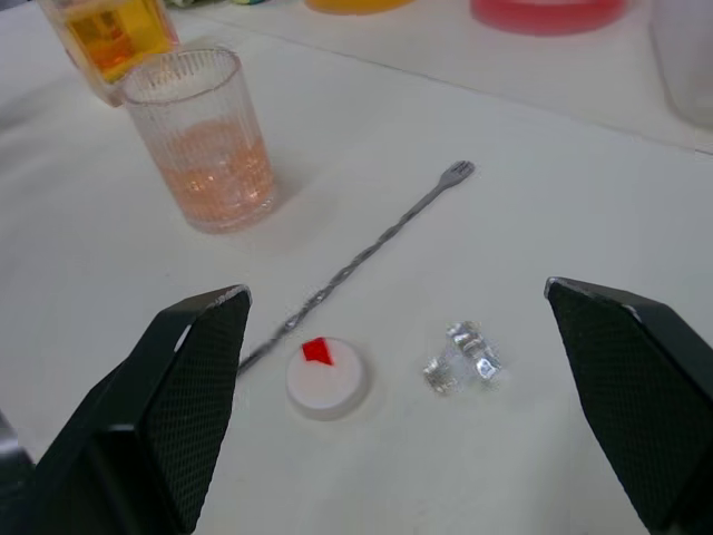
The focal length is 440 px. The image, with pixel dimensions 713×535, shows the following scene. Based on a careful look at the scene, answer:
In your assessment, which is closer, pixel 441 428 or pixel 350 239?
pixel 441 428

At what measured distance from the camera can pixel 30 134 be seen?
15.25 inches

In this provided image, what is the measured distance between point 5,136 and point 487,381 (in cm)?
45.4

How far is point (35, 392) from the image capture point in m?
0.217

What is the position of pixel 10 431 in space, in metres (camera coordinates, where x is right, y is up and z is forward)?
(-0.164, -0.080, 0.203)

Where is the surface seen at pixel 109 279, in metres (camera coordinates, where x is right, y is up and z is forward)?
(-0.151, -0.010, 0.264)

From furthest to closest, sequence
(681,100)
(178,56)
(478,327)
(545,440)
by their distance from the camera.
(681,100) > (178,56) > (478,327) > (545,440)

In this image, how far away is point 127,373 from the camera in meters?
0.063

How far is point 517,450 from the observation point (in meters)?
0.176

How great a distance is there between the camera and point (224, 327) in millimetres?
87

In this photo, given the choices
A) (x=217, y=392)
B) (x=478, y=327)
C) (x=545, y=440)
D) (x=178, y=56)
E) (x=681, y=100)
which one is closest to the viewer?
(x=217, y=392)

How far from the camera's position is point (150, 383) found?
61mm

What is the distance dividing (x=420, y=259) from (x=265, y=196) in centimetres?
10.9

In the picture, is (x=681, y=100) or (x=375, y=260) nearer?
(x=375, y=260)

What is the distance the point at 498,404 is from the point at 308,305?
10.7 centimetres

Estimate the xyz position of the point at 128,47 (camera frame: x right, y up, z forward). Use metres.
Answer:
(-0.212, 0.198, 0.399)

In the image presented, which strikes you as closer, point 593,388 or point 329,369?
point 593,388

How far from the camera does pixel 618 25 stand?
0.425m

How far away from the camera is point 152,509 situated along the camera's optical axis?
0.199 ft

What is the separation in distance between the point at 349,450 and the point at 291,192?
0.180m

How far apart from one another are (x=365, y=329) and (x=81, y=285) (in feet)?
0.580

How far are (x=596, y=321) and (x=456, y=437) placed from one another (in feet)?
0.382

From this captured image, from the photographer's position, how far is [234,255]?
10.59 inches
